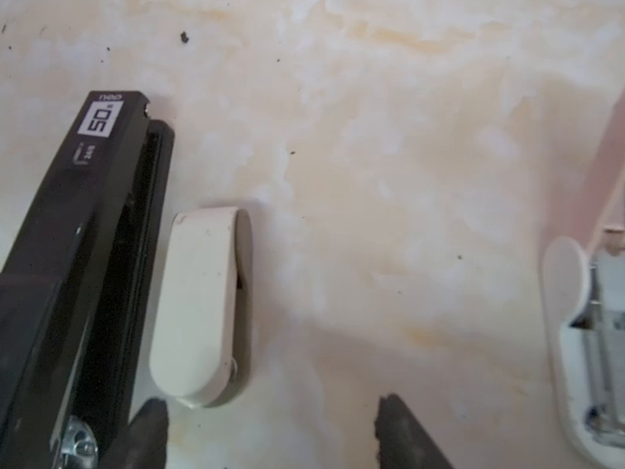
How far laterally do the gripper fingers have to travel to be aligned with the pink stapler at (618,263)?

4.4 inches to the right

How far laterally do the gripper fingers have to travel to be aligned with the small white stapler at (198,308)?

0.8 inches to the left

